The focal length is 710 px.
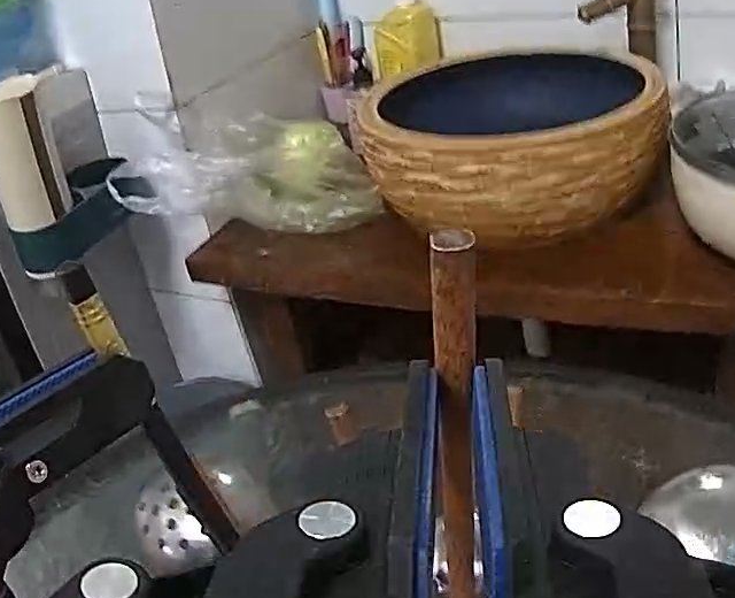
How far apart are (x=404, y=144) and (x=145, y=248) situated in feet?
1.680

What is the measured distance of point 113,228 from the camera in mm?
885

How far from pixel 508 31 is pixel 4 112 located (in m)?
0.749

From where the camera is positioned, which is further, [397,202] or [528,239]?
[397,202]

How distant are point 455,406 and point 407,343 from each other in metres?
0.929

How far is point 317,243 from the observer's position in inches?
35.21

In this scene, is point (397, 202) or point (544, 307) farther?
point (397, 202)

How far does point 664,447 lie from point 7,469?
494 millimetres

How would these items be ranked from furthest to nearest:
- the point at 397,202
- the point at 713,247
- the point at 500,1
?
1. the point at 500,1
2. the point at 397,202
3. the point at 713,247

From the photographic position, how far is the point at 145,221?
102.6 centimetres

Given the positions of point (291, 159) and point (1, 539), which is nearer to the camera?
point (1, 539)

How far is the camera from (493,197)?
720 mm

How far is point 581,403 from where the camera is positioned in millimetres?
576

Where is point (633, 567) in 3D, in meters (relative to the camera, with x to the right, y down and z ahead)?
(0.029, 0.031, 0.072)

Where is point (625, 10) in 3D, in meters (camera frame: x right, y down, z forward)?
(0.379, -0.421, 0.934)

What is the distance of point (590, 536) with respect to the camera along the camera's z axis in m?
0.078

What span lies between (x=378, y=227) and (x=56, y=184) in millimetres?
409

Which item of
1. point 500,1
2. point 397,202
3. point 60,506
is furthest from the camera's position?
point 500,1

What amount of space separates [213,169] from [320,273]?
188 millimetres

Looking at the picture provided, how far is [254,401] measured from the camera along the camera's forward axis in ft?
2.148

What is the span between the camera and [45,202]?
78.6 cm

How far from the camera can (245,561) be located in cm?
7.8

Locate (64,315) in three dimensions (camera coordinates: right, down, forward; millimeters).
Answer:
(-427, 34, 936)
